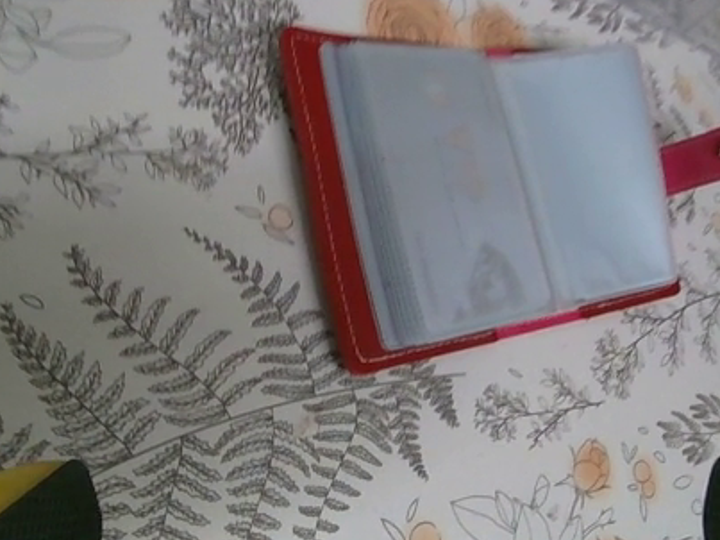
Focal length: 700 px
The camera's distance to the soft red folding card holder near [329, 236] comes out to 19.7 centimetres.
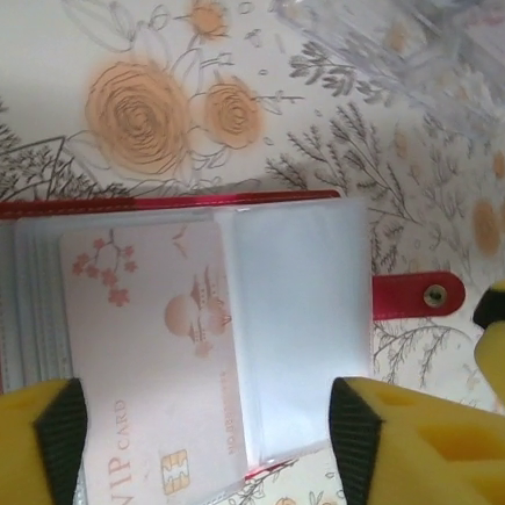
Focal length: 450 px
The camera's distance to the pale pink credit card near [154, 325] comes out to 13.9 centimetres.
